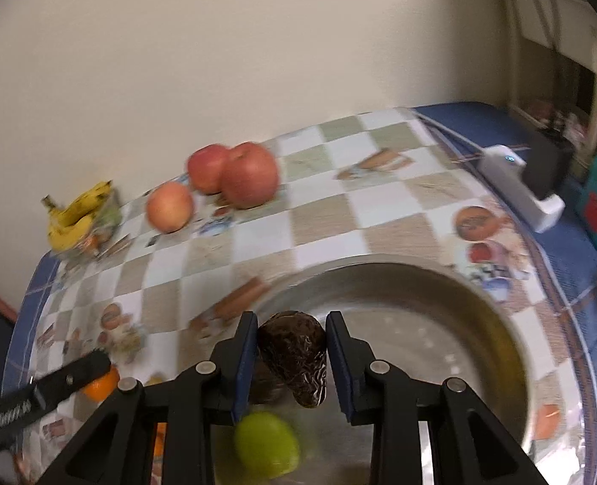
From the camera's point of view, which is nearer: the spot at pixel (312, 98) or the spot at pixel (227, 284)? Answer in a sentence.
That's the spot at pixel (227, 284).

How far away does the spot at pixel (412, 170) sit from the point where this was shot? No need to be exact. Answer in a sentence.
That's 0.29 m.

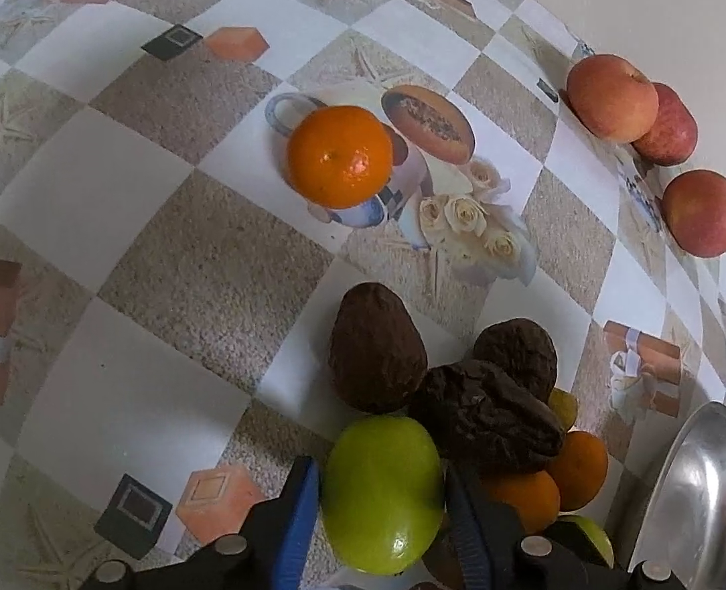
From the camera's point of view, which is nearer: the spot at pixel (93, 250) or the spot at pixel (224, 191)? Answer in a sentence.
That's the spot at pixel (93, 250).

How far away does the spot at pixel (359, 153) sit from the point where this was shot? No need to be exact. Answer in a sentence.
That's 0.14 m.

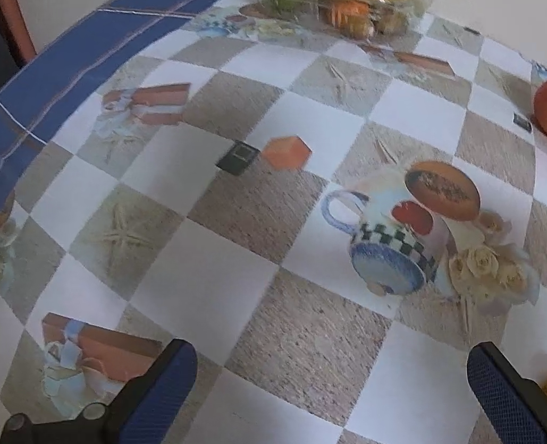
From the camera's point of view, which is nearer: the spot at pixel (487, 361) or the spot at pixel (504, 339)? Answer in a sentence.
That's the spot at pixel (487, 361).

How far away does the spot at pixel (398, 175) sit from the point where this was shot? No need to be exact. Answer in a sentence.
That's 0.20 m.

